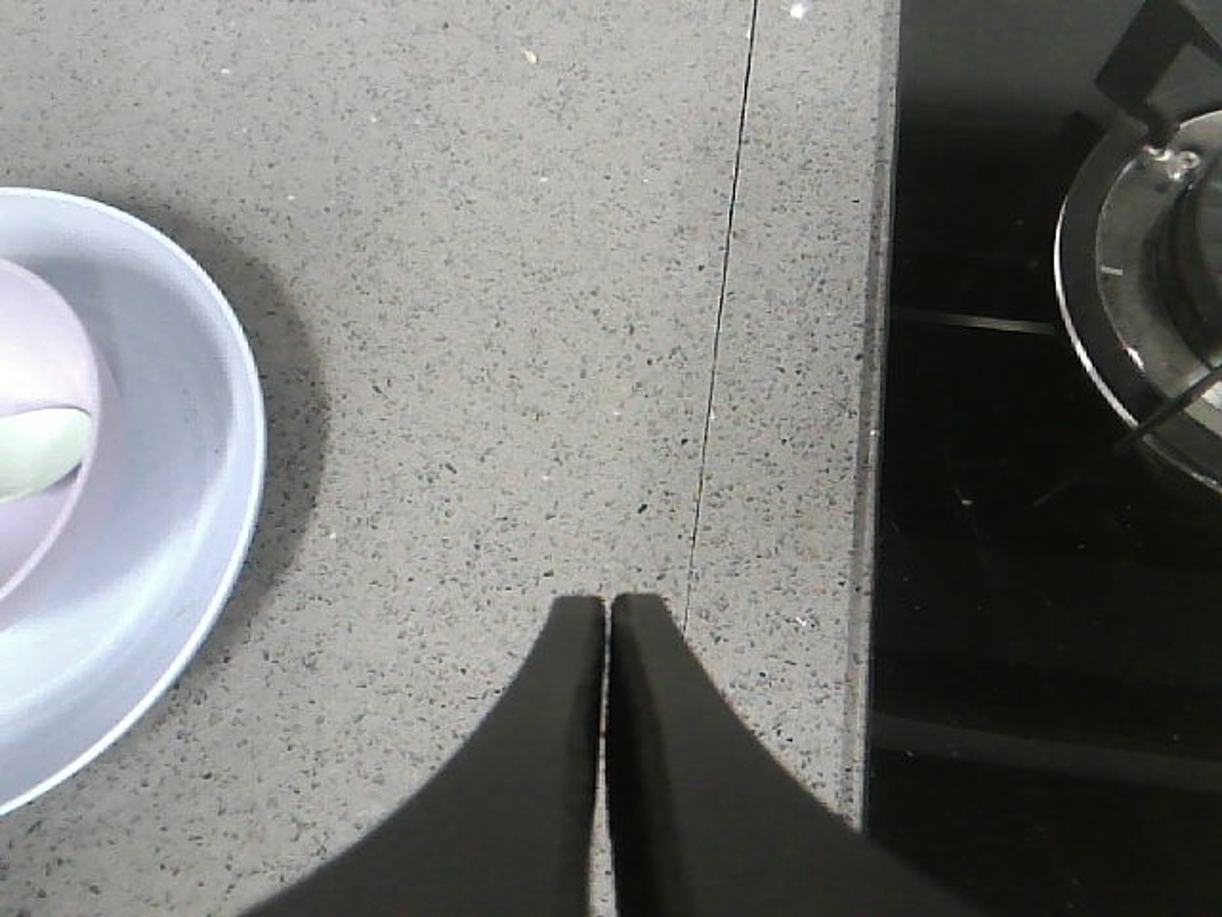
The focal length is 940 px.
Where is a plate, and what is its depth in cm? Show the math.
Pixel: (100, 635)
Edges: (132, 218), (132, 723)
Apparent size = 723 - 218 = 505 px
Physical size ≈ 17.4 cm
Distance = focal length * physical size / apparent size = 940 * 17.4 / 505 = 32.4 cm
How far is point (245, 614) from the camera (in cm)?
31.9
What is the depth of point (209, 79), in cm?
40.3
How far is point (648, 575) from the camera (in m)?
0.32
